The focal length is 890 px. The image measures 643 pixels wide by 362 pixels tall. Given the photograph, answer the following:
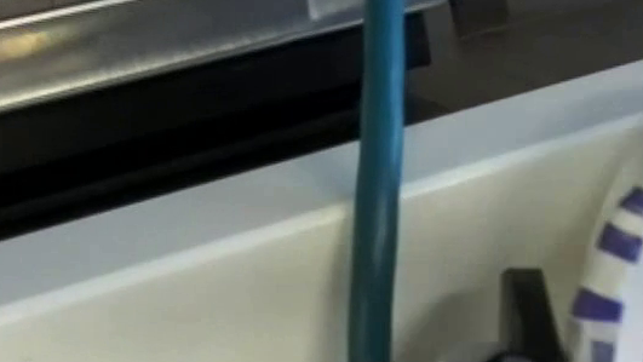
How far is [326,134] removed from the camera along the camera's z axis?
9.79 inches

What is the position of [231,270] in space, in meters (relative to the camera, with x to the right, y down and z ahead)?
(-0.017, 0.017, 0.171)

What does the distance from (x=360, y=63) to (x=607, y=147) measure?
72mm

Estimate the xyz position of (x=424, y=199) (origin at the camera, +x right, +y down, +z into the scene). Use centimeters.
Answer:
(2.1, 0.4, 18.1)

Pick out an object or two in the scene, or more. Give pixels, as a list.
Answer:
- teal cable (377, 161)

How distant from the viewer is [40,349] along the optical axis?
0.542ft

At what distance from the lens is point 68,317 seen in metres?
0.17

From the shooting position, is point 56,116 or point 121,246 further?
point 56,116

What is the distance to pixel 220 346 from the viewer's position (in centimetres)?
17.3

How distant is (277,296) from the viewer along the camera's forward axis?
174mm

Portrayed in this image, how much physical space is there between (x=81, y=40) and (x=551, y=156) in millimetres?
106

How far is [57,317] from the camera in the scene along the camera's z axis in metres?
0.17

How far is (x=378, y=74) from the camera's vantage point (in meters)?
0.18

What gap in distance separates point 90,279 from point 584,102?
4.71 inches

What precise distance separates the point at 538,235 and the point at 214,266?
0.07 m

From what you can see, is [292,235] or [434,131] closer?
[292,235]

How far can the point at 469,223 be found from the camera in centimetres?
18.5
